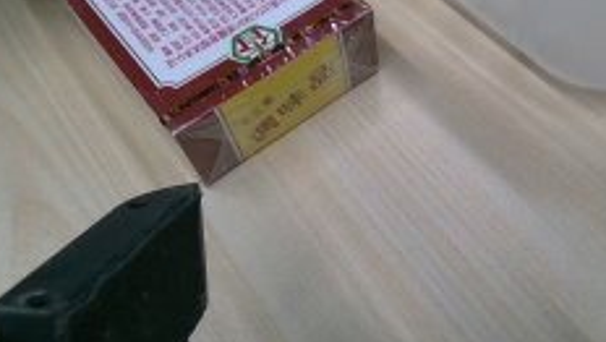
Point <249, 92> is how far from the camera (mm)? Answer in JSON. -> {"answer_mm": 137}
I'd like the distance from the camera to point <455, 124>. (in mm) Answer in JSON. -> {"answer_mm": 148}
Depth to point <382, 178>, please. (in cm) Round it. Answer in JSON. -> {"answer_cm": 14}
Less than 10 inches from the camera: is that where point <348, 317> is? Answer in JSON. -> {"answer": true}
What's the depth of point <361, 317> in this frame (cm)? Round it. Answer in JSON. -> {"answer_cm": 13}
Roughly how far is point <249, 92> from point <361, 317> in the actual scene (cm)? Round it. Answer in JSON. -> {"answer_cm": 6}
